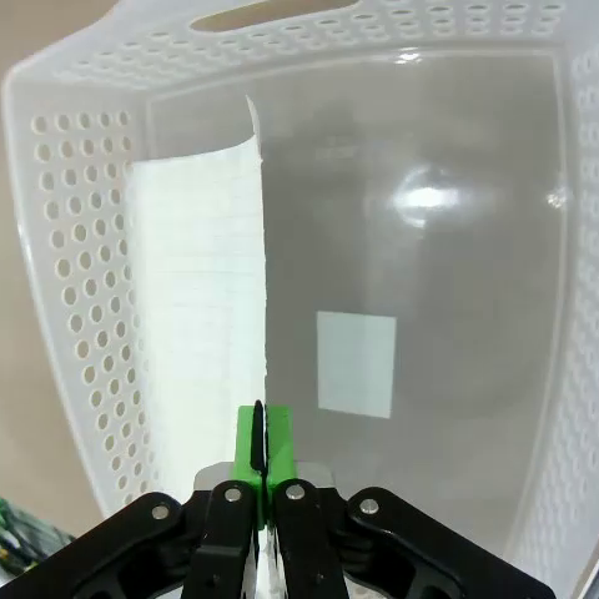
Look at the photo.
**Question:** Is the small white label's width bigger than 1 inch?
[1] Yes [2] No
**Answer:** [1]

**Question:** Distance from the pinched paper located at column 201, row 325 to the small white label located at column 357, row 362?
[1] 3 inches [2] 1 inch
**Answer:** [1]

